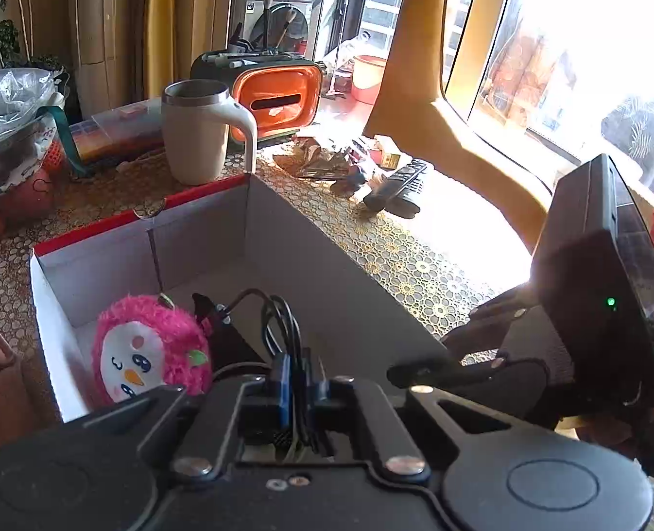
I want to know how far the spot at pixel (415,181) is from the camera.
21.2 in.
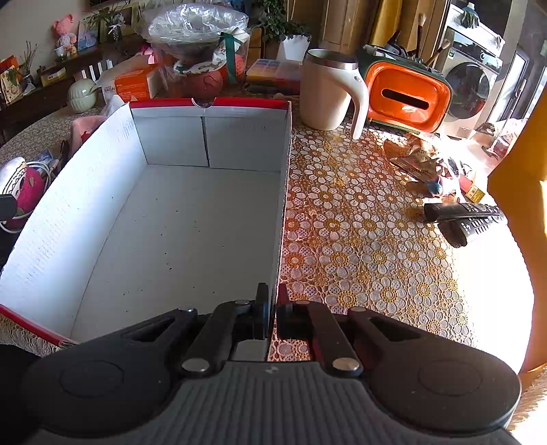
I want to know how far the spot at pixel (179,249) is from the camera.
9.5 in.
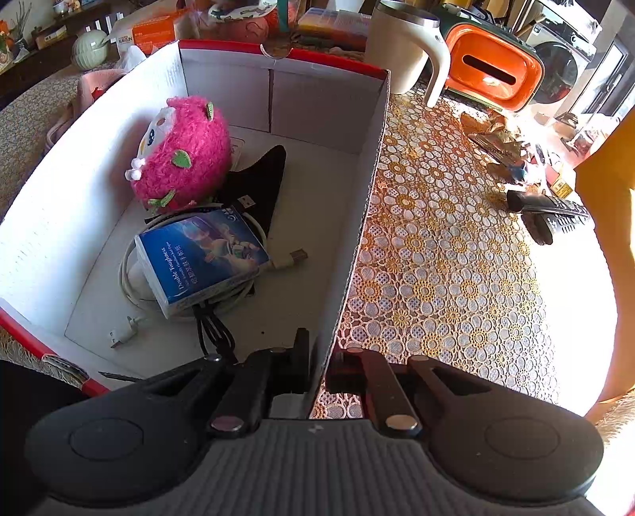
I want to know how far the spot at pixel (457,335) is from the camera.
8.7 in.
